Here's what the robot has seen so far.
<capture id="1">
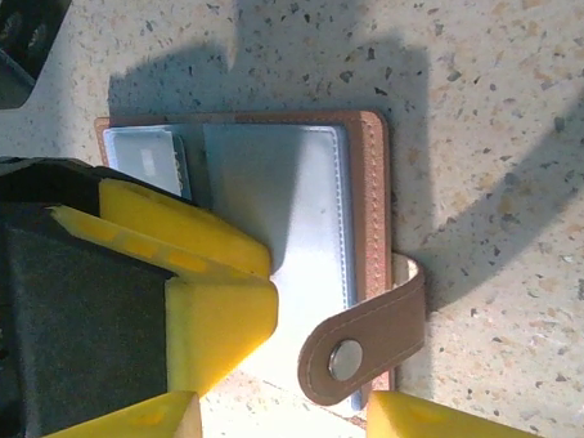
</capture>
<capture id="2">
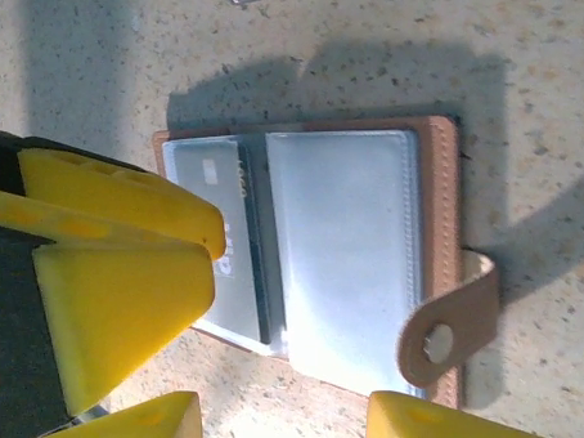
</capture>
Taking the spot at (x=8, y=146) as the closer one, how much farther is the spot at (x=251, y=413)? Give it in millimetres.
116

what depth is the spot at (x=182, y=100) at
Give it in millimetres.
237

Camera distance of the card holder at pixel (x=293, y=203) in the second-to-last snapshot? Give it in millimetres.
156

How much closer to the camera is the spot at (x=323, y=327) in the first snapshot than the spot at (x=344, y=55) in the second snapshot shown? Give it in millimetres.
59

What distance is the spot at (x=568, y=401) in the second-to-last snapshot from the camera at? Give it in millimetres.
123

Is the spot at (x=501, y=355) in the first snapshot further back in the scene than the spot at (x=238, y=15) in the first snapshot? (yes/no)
no

